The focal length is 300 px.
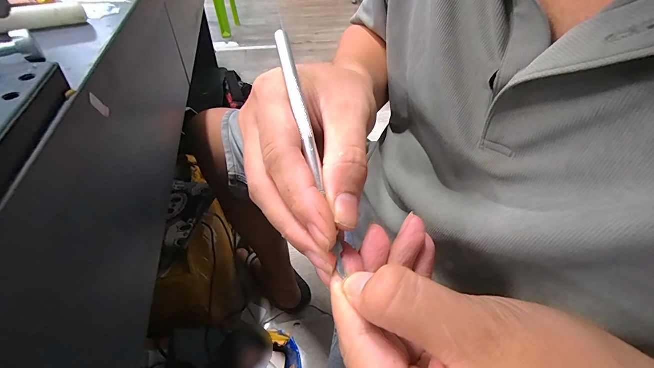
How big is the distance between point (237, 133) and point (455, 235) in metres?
0.410

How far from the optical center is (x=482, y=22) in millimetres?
192

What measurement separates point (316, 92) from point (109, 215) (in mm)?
379

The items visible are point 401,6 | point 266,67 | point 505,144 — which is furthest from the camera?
point 266,67

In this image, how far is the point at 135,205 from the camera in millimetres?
439

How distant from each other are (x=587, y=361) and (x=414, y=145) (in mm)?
225

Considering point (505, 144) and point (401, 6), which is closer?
point (505, 144)

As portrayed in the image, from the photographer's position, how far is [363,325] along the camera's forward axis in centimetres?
12.4

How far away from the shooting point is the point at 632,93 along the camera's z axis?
0.136 metres

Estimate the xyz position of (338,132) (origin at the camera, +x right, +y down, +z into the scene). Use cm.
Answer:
(0.6, -2.8, 16.2)

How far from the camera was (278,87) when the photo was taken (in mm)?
171

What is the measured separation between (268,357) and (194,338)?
13.7cm

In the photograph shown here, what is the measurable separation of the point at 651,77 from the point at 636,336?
13.8 centimetres

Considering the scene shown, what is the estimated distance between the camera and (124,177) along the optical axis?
404mm

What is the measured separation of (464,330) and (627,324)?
13.8 cm

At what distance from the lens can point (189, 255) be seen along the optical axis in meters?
0.595

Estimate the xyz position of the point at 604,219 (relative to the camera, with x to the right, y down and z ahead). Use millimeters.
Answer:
(127, 16, 138)

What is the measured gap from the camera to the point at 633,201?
0.144 metres

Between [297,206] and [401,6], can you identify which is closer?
[297,206]

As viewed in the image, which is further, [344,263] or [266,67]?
[266,67]

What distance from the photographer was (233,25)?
207.6 centimetres

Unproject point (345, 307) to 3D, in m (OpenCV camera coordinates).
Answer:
(0.008, 0.054, 0.133)

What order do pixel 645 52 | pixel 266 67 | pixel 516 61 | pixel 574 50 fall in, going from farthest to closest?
pixel 266 67 > pixel 516 61 > pixel 574 50 > pixel 645 52
